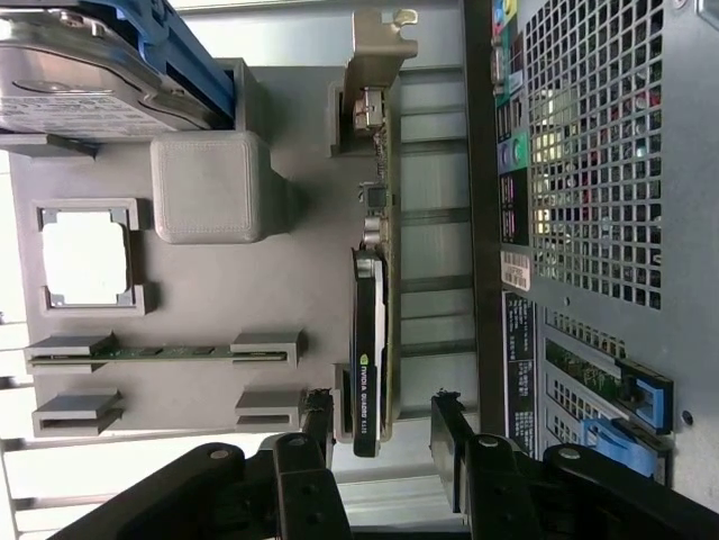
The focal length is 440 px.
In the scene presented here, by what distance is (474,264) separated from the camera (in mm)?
247

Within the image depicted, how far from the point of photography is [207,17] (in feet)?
0.797

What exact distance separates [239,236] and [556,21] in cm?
14.6

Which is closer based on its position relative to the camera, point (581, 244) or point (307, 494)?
point (307, 494)

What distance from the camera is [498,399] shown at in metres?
0.259

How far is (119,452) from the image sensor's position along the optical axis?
275 millimetres

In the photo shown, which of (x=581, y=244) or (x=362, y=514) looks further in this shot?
(x=362, y=514)

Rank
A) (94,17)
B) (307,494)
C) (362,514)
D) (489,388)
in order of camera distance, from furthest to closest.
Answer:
(362,514)
(489,388)
(94,17)
(307,494)

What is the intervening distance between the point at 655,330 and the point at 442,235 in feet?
0.481

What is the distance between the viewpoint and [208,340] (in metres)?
0.259

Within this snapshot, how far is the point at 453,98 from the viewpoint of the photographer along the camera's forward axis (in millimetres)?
251

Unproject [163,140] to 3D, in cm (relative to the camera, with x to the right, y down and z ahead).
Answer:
(-4.9, -3.4, 11.1)

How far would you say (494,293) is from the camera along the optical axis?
0.818 ft

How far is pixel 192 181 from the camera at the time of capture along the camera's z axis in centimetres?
11.2

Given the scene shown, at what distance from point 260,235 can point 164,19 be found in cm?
7.0

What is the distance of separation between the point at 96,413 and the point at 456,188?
0.237 m

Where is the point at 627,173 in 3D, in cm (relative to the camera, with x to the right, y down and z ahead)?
(8.1, -3.1, 13.2)

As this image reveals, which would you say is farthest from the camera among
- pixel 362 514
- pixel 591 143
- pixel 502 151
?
pixel 362 514

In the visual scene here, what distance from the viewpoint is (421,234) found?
262mm

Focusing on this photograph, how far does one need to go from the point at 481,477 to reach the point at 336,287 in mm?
177

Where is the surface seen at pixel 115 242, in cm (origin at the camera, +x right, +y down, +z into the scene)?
(-13.1, -1.8, 23.6)

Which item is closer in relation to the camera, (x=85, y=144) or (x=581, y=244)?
(x=581, y=244)

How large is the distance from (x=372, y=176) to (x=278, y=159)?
0.177 ft
